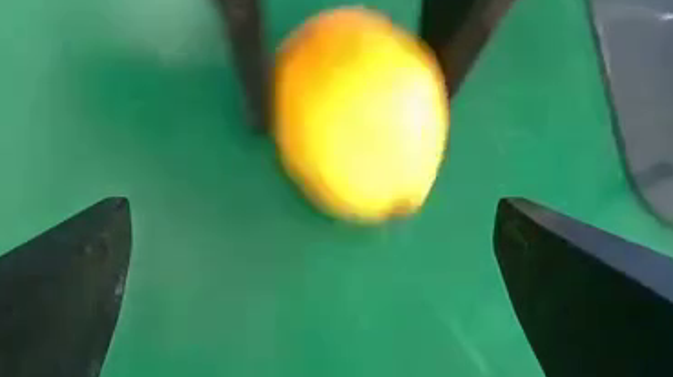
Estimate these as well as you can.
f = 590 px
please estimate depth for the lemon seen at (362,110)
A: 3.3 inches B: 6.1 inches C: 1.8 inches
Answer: B
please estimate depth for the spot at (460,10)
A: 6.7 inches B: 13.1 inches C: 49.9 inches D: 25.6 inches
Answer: A
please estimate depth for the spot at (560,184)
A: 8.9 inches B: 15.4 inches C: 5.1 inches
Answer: A
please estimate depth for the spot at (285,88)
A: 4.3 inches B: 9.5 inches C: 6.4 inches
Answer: C
